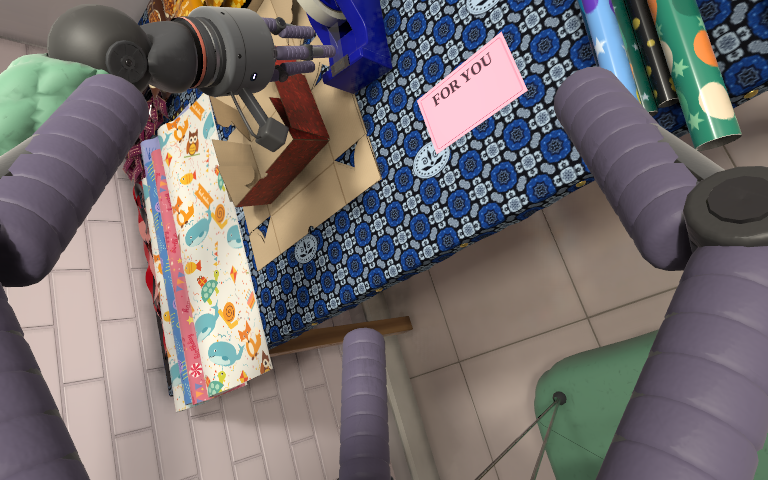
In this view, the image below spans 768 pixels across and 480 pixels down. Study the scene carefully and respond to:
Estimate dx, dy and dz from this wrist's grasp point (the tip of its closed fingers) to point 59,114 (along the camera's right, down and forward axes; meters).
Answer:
(-0.051, -0.012, -0.039)

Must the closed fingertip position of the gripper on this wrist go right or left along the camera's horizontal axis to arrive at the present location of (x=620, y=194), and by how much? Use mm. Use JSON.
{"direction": "right", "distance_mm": 46}

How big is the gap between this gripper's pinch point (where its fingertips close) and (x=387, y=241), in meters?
0.521

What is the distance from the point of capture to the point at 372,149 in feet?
2.197

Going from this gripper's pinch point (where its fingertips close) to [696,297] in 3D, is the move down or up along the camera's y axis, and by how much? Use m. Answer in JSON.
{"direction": "down", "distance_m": 0.017}

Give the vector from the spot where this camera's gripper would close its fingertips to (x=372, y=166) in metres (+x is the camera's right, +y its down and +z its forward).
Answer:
(-0.008, -0.087, 0.536)

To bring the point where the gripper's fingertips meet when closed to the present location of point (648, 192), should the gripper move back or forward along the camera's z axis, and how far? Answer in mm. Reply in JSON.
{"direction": "back", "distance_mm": 52}

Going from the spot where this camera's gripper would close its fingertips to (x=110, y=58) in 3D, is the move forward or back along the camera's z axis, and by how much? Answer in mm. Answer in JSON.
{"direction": "forward", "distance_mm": 257}

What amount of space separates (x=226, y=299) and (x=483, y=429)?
84.9 centimetres

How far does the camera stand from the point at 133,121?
0.330 ft

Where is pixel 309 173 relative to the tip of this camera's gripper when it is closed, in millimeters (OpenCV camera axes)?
(-105, -89, 627)

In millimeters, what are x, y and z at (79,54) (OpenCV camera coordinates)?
(-229, -140, 381)

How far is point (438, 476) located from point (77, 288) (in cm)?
109.3

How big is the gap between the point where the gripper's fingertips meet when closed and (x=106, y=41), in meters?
0.356

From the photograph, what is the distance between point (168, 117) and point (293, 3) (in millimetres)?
465

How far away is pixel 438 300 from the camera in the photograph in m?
1.516

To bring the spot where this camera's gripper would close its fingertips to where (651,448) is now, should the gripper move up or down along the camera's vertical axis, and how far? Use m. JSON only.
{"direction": "down", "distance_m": 0.033}

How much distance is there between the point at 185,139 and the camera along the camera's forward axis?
103.3 centimetres

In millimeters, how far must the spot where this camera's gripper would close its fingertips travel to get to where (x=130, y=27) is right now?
368

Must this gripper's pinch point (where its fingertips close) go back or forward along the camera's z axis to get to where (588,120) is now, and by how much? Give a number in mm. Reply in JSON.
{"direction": "back", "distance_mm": 34}
